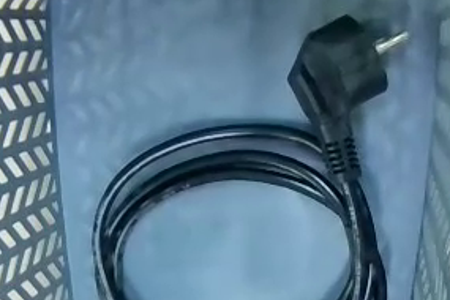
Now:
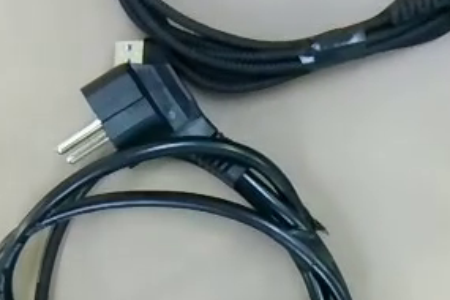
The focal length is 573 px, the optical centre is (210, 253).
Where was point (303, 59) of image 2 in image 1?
out of view
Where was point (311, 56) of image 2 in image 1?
out of view
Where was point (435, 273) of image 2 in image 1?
out of view
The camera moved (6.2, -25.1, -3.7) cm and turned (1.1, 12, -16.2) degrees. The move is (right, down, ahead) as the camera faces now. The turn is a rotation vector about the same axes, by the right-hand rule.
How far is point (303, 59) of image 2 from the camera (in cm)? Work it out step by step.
In image 1: out of view, so can't triangulate
Depth ≈ 19.9 cm
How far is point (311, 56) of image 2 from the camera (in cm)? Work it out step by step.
In image 1: out of view, so can't triangulate
Depth ≈ 19.8 cm
